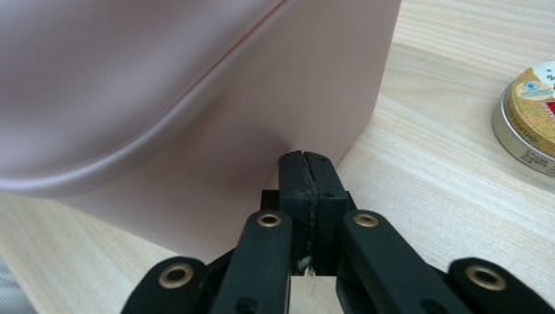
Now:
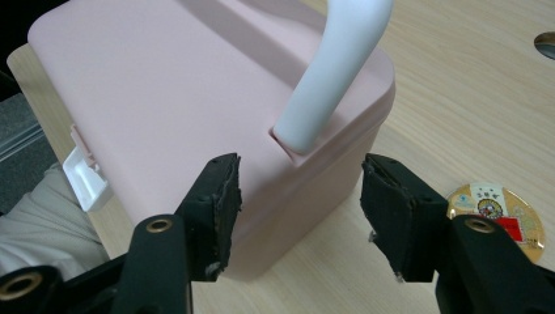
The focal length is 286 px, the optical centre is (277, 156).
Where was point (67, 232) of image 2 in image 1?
out of view
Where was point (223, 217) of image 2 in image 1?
on the gripper
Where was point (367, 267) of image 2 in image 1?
[421, 213]
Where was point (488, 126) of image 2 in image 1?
[515, 15]
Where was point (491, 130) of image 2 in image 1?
[520, 19]
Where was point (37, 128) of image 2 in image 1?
out of view
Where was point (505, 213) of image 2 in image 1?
out of view
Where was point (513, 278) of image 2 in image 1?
on the gripper
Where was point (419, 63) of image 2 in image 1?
out of view
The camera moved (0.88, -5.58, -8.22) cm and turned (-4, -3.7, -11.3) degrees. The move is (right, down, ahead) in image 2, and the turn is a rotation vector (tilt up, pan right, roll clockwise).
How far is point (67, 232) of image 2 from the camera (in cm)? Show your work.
Same point in image 1: out of view, so can't triangulate
Depth ≈ 35.9 cm
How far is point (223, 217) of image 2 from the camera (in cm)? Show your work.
Same point in image 1: it moves with the camera, so can't triangulate
Depth ≈ 7.5 cm
